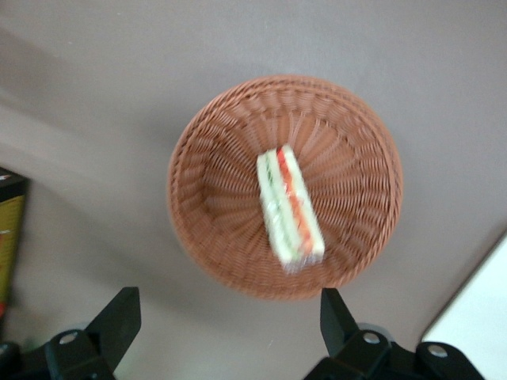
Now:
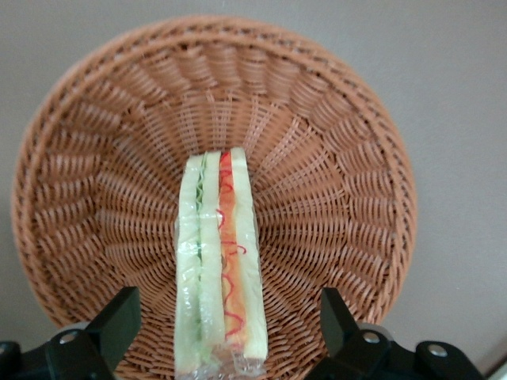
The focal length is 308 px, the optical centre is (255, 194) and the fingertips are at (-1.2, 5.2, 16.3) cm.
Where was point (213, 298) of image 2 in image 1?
[291, 227]
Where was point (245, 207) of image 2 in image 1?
[298, 179]
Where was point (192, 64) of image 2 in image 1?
[252, 103]
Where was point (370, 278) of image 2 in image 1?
[380, 209]
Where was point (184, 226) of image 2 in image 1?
[267, 195]
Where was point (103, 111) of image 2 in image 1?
[205, 139]
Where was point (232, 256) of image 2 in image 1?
[296, 206]
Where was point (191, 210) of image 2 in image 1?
[268, 186]
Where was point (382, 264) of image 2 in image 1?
[386, 200]
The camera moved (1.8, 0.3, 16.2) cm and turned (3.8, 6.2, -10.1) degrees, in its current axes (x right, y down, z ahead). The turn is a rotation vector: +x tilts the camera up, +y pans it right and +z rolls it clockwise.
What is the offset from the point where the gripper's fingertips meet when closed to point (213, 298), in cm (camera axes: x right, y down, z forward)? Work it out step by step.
In image 1: (291, 227)
Lens distortion: small
Without the rotation = (291, 227) rotated by (-3.8, -6.2, 10.1) degrees = (250, 250)
Parallax in y = 250 − 298 = -48 px
Pixels from centre = 250 − 194 = 56 px
Depth = (focal length × move down − pixels from centre × move ahead) / parallax = (308 × 0.3 − 56 × 16.2) / (-48) = (92.4 − 907.2) / (-48) = -814.8 / (-48) = 17.0 cm
Right of the camera = (x − centre x) × depth / focal length = (213 − 255) × 17.0 / 308 = -2.3 cm
Down from the camera = (y − centre y) × depth / focal length = (298 − 194) × 17.0 / 308 = 5.7 cm
From the fingertips = (right, down, depth) − fingertips = (-2.3, 5.7, 17.0) − (-1.2, 5.2, 16.3) = (-1.1, 0.5, 0.7) cm
Between the fingers? maybe
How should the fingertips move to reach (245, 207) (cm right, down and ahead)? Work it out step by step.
In image 1: (298, 179)
Lens distortion: small
Without the rotation = (298, 179) rotated by (-3.8, -6.2, 10.1) degrees = (265, 204)
Parallax in x = 265 − 245 = 20 px
Pixels from centre = 265 − 255 = 10 px
Depth = (focal length × move right − pixels from centre × move ahead) / parallax = (308 × 1.8 − 10 × 16.2) / 20 = (554.4 − 162) / 20 = 392.4 / 20 = 19.6 cm
Right of the camera = (x − centre x) × depth / focal length = (245 − 255) × 19.6 / 308 = -0.6 cm
Down from the camera = (y − centre y) × depth / focal length = (207 − 194) × 19.6 / 308 = 0.8 cm
From the fingertips = (right, down, depth) − fingertips = (-0.6, 0.8, 19.6) − (-1.2, 5.2, 16.3) = (0.6, -4.4, 3.3) cm
Between the fingers? no
